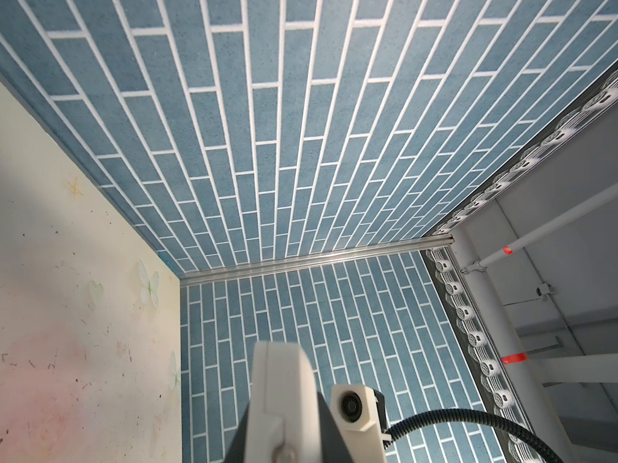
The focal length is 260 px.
[request] How far away does the remote at (281, 392) sit from the point where this was shot? Roughly is fine.
[reply] About 6 cm
[request] Which one is deeper in the image, pixel (44, 229) or pixel (355, 299)?
[reply] Pixel (355, 299)
[request] Under 66 cm from the camera, pixel (288, 292)? Return a boolean.
[reply] False
[request] In this image, which is closer: pixel (172, 373) or pixel (75, 386)?
[reply] Pixel (75, 386)
[request] How far away from the viewer does pixel (140, 381) sit? Roughly is fine.
[reply] About 42 cm
[request] How far away does pixel (367, 146) sit from the point where this was shot? Roughly is fine.
[reply] About 50 cm
[request] Give an estimate of the distance between pixel (172, 373) and the remote at (281, 392). Roughly is fine.
[reply] About 67 cm
[request] If you stretched a string from pixel (367, 146) straight to pixel (140, 381), how long would it be? Roughly is fine.
[reply] About 57 cm
